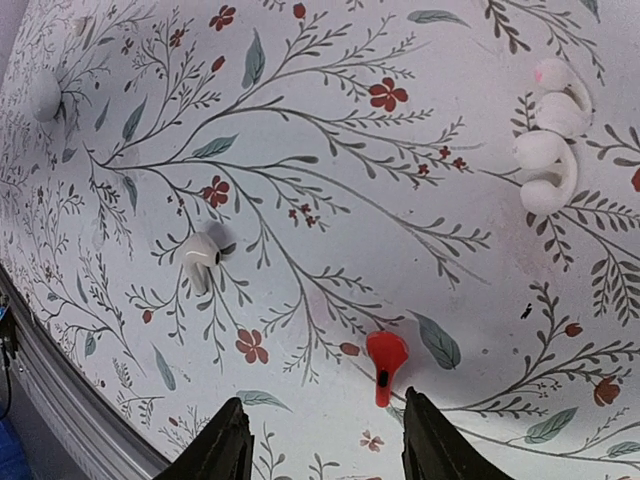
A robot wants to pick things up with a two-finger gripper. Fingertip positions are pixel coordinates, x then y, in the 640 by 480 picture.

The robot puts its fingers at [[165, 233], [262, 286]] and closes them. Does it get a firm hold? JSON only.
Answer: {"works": true}

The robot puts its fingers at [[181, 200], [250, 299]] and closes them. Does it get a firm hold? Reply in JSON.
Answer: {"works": true}

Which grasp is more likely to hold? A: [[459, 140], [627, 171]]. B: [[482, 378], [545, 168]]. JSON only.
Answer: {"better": "A", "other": "finger_hits_object"}

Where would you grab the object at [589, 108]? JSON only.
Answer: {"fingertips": [[486, 114], [608, 161]]}

